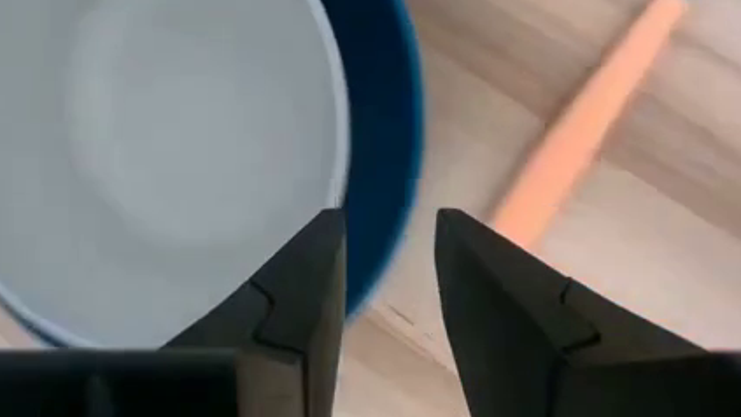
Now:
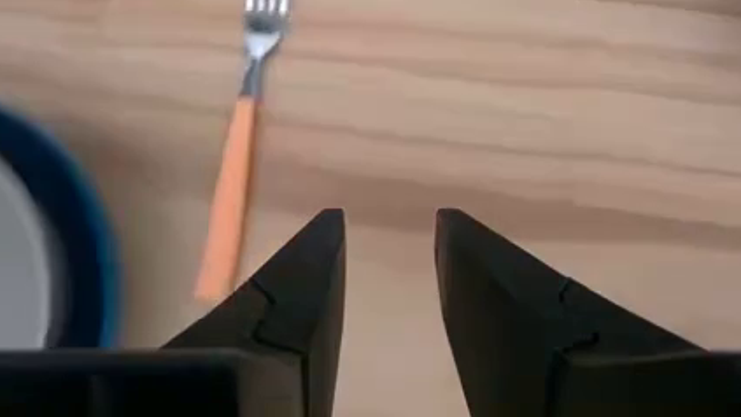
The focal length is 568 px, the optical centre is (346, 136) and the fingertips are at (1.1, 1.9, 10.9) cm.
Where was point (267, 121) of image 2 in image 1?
[687, 40]
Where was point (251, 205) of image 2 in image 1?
[604, 154]
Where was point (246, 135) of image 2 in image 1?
[648, 57]
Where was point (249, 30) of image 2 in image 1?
out of view
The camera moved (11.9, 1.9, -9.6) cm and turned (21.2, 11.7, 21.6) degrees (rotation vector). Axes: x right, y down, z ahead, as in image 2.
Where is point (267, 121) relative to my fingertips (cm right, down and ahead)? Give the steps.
Match in image 1: (687, 40)
Lens distortion: small
Without the rotation = (687, 40) rotated by (-21.2, -11.7, -21.6) degrees = (525, 161)
Shift in x = 525 - 267 = 258 px
Pixels from centre = 525 - 346 = 179 px
Depth = (focal length * move right - pixels from centre * move ahead) / shift = (568 * 11.9 - 179 * (-9.6)) / 258 = (6759.2 - (-1718.4)) / 258 = 8477.6 / 258 = 32.9 cm
Right of the camera = (x - centre x) * depth / focal length = (267 - 346) * 32.9 / 568 = -4.6 cm
Down from the camera = (y - centre y) * depth / focal length = (121 - 136) * 32.9 / 568 = -0.9 cm
From the fingertips = (right, down, depth) - fingertips = (-4.6, -0.9, 32.9) - (1.1, 1.9, 10.9) = (-5.7, -2.8, 22.0) cm
Between the fingers? no
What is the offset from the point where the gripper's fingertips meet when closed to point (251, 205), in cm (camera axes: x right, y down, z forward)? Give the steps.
Match in image 1: (604, 154)
Lens distortion: small
Without the rotation = (604, 154) rotated by (-21.2, -11.7, -21.6) degrees = (513, 286)
Shift in x = 513 - 251 = 262 px
Pixels from centre = 513 - 346 = 167 px
Depth = (focal length * move right - pixels from centre * move ahead) / shift = (568 * 11.9 - 167 * (-9.6)) / 262 = (6759.2 - (-1603.2)) / 262 = 8362.4 / 262 = 31.9 cm
Right of the camera = (x - centre x) * depth / focal length = (251 - 346) * 31.9 / 568 = -5.3 cm
Down from the camera = (y - centre y) * depth / focal length = (205 - 136) * 31.9 / 568 = 3.9 cm
From the fingertips = (right, down, depth) - fingertips = (-5.3, 3.9, 31.9) - (1.1, 1.9, 10.9) = (-6.4, 2.0, 21.0) cm
Between the fingers? no
